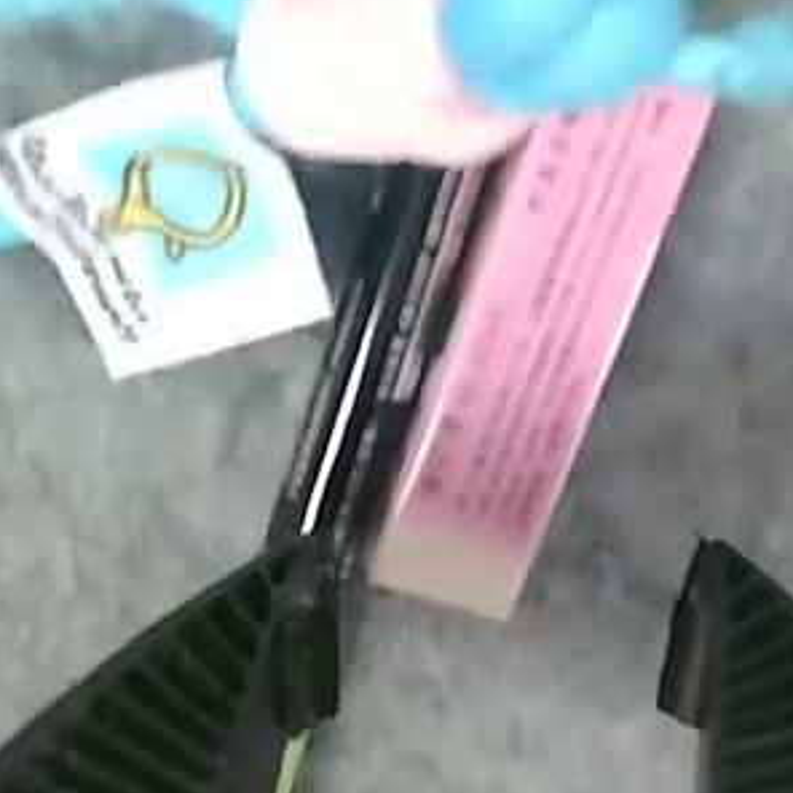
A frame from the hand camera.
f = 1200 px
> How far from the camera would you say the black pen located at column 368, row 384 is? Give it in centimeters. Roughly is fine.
13
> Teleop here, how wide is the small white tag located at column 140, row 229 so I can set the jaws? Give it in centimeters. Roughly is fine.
3
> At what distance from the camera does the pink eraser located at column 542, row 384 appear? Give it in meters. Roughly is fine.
0.12
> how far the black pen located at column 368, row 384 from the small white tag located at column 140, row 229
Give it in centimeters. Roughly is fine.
3
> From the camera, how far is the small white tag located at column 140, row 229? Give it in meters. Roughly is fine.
0.12
